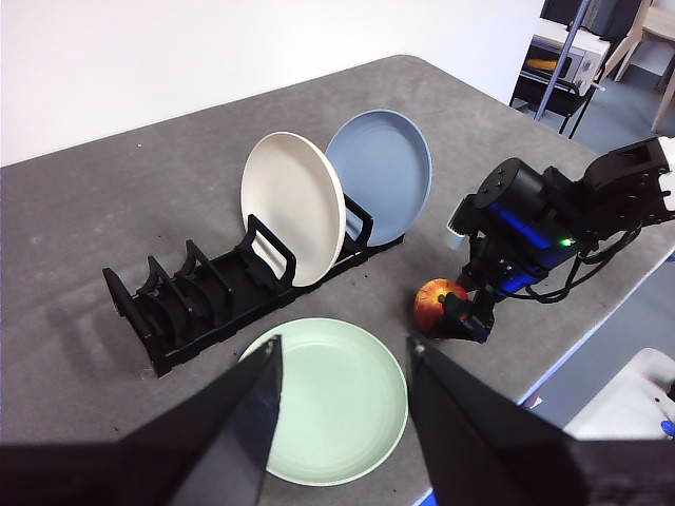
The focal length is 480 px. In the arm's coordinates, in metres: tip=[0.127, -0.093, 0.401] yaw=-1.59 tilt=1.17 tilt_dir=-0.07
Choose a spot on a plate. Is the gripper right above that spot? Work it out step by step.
Plate: pixel (343, 411)
Going straight down, the gripper lands: below the picture
Offset right in the picture ≈ 0.035 m
Offset up in the picture ≈ 0.192 m
Picture right, in the arm's axes = (cos(yaw), sin(yaw)) = (cos(-1.59), sin(-1.59)) = (-0.019, -1.000)
Picture up, in the arm's axes = (-sin(yaw), cos(yaw)) = (1.000, -0.019)
Move = offset right · picture right + offset up · picture up = 0.035 · (-0.019, -1.000) + 0.192 · (1.000, -0.019) = (0.191, -0.039) m
Goal = tip + move = (0.127, -0.093) + (0.191, -0.039) = (0.318, -0.132) m
Length of the move = √(0.191² + (-0.039)²) = 0.195 m
Lined up (within 0.02 m)? 0.195 ≥ 0.02, so no
